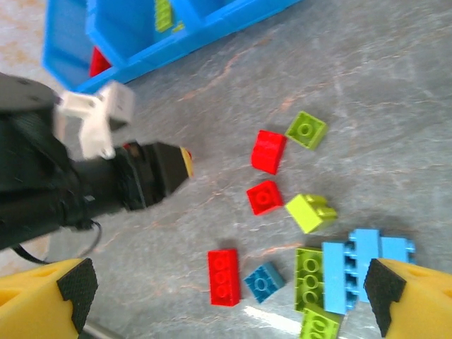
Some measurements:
> how far ahead along the gripper direction is the green square lego near (x=320, y=324)
In millimetres, please. Roughly is fine. Format: JSON
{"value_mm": 103}
> Is the lime green lego near (x=306, y=130) on the gripper's right or left side? Format: JSON
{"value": "right"}
> Is the green square lego near (x=320, y=324) on the left or right of the gripper as seen in the photo? Format: JSON
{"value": "right"}
> Estimate how much forward motion is left before the fingertips come level with the lime green lego near (x=306, y=130). In millimetres, please. Roughly is fine. Format: JSON
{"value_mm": 223}
> In the eye-in-hand camera, how far vertically is the green square lego near (x=320, y=324) from the gripper's approach line (millimetres)? Roughly is fine. Format: JSON Positive means up.
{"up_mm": -180}
